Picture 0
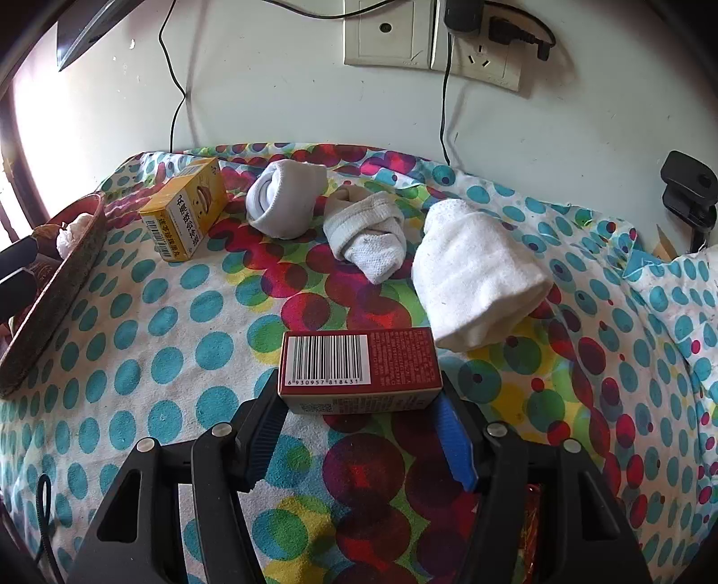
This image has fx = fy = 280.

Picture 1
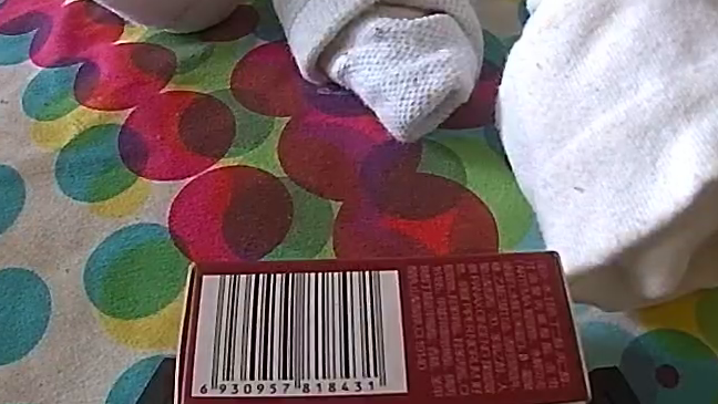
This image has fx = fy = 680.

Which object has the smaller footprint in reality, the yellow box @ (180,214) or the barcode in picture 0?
The barcode.
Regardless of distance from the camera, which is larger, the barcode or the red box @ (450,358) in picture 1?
The red box.
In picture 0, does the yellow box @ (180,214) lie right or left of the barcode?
Left.
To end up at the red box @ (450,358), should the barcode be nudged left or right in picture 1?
Right.
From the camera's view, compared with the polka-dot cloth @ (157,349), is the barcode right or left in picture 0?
Right.
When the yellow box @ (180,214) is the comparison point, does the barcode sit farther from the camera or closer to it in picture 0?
Closer.
